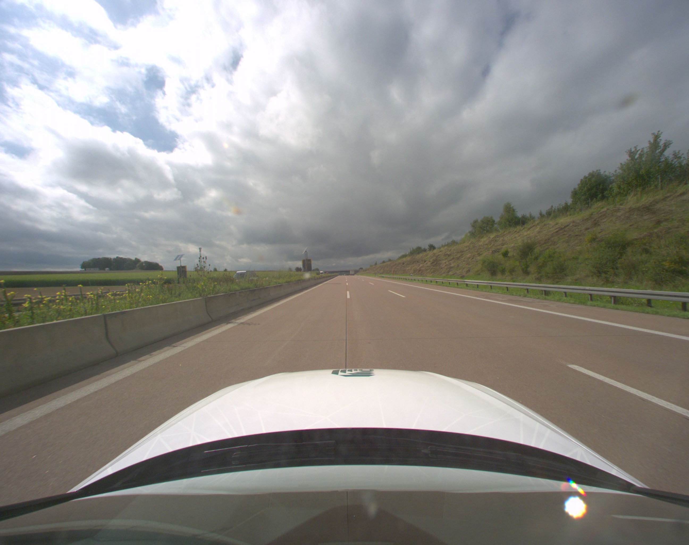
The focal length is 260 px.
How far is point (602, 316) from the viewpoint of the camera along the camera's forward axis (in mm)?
8281

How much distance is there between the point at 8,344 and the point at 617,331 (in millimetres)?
11553

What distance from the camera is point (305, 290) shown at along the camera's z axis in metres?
22.5

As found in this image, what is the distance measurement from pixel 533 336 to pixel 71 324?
903 cm

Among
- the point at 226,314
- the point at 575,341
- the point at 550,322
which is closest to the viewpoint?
the point at 575,341

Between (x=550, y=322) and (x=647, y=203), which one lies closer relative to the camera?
(x=550, y=322)

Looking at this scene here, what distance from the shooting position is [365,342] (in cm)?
562

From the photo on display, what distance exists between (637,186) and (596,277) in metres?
16.8

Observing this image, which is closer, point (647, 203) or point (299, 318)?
point (299, 318)

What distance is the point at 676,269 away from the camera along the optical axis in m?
11.9

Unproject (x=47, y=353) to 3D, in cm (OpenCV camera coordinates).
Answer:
(-467, 126, 398)

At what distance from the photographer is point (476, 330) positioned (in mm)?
6638

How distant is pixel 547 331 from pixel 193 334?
8.82 meters

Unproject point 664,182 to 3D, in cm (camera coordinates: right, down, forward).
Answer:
(2451, -673, 2001)

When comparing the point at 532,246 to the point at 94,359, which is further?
the point at 532,246

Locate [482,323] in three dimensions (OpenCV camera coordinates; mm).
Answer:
(3844, 1495, 7432)

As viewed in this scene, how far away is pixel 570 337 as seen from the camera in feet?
18.8

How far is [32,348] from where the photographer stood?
3810mm

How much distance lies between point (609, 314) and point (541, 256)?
45.3 ft

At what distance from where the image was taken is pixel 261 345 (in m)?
5.50

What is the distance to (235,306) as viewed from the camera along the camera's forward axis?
34.5 feet

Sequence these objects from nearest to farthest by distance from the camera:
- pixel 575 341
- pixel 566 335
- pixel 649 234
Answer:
1. pixel 575 341
2. pixel 566 335
3. pixel 649 234

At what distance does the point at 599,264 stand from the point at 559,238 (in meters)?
11.0
